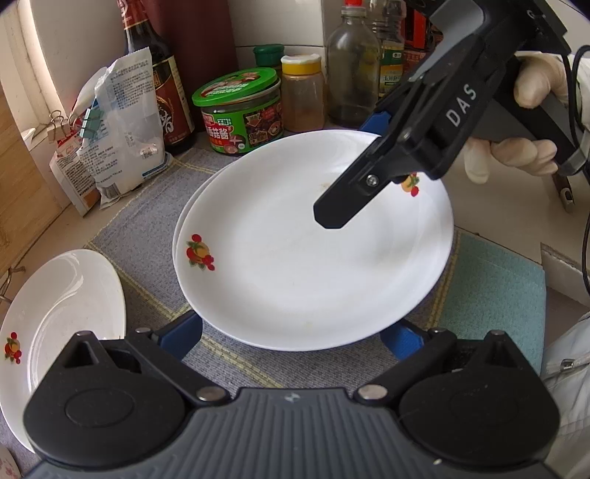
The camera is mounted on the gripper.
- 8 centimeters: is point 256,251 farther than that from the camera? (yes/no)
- Yes.
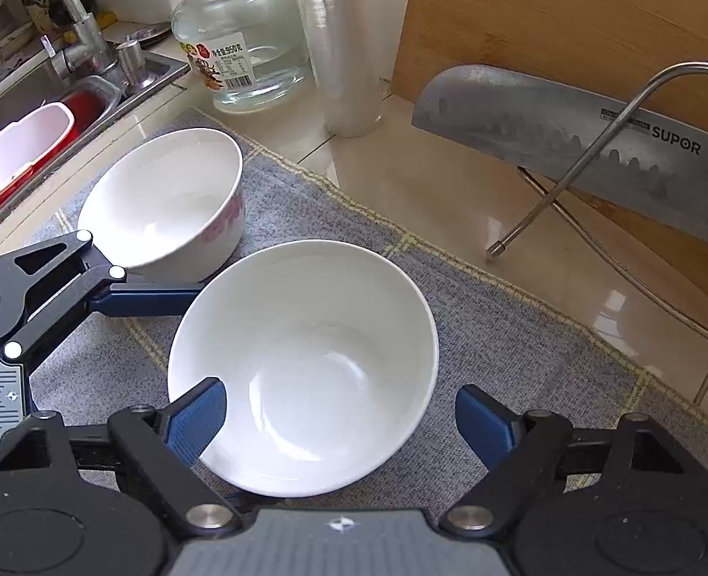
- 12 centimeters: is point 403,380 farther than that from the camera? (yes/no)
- Yes.
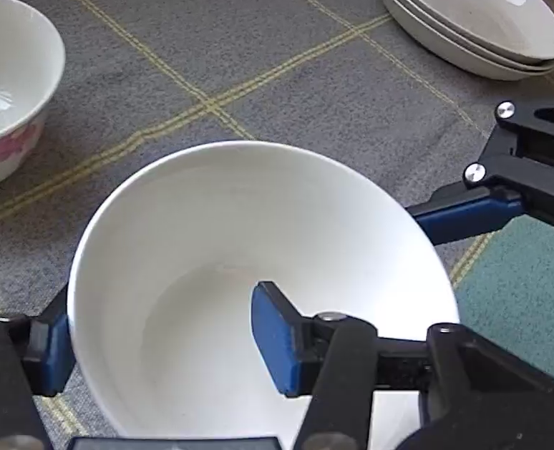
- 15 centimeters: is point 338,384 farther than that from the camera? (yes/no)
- No.
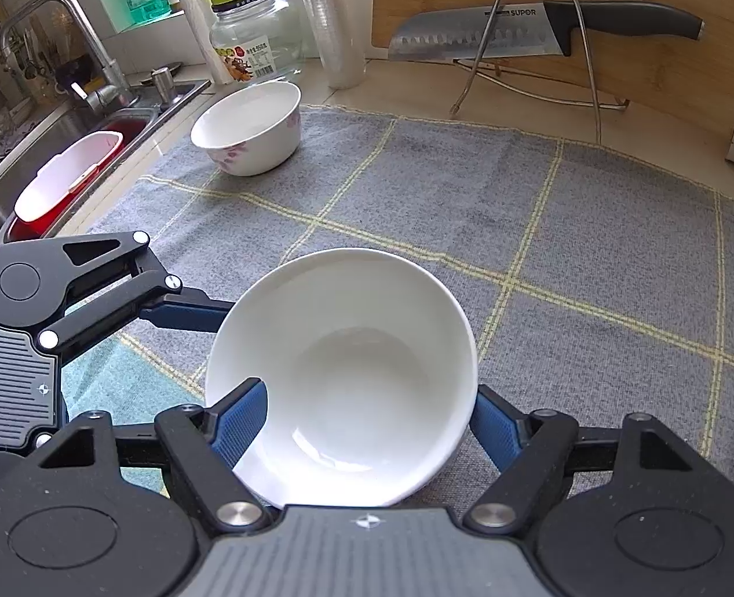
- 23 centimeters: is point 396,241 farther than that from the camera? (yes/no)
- Yes.
